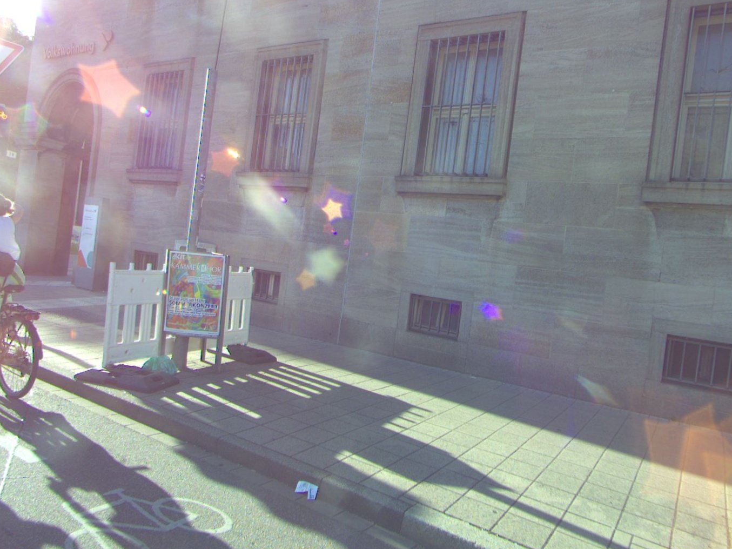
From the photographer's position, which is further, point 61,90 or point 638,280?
point 61,90

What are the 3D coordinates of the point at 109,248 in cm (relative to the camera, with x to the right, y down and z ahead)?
(-564, -56, 1197)

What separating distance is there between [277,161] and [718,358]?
708 cm

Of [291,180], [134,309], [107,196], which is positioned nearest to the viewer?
[134,309]

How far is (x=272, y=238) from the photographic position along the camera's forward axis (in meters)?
9.30

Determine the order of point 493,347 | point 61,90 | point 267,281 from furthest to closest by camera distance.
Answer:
point 61,90 > point 267,281 > point 493,347

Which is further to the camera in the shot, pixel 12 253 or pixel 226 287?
pixel 226 287

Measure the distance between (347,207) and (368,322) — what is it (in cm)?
177

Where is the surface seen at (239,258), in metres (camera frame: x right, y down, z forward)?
(-2.29, -0.27, 9.75)

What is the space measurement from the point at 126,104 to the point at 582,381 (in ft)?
35.3

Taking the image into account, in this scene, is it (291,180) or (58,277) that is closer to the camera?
(291,180)

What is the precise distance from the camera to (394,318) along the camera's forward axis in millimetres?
7901

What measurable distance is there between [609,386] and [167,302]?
5.14 m

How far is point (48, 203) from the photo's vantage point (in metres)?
14.3

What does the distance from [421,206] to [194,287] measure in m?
3.44

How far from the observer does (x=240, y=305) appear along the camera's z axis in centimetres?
699

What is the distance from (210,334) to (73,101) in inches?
438

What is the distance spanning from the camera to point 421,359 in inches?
299

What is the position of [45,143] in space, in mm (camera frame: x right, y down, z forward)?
(-8178, -3220, 13960)

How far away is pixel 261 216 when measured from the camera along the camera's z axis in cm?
948

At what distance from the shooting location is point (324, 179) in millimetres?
8734

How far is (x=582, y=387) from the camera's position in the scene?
6.38 meters

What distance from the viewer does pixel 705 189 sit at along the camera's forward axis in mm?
5671
